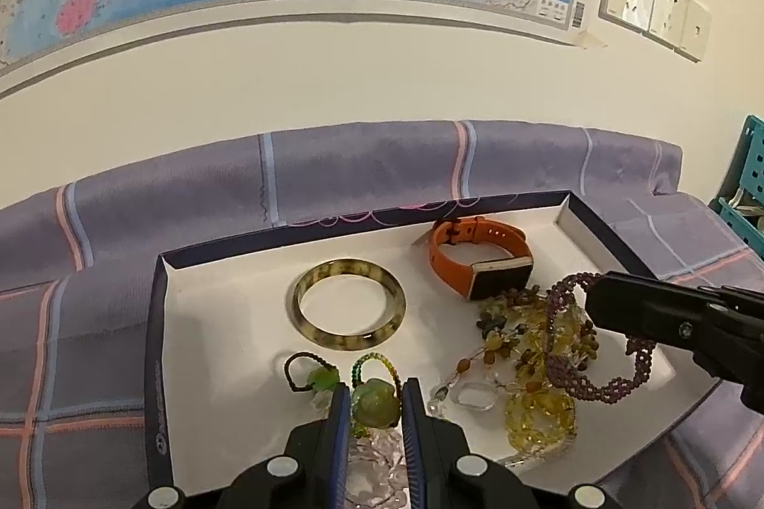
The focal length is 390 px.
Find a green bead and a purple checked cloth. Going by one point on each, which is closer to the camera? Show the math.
Green bead: pixel (372, 401), depth ≈ 12.5 cm
Purple checked cloth: pixel (50, 313), depth ≈ 18.7 cm
Comparison: 12.5 < 18.7
Closer: green bead
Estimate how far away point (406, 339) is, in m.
0.203
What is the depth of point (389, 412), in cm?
12.4
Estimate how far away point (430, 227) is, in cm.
25.1
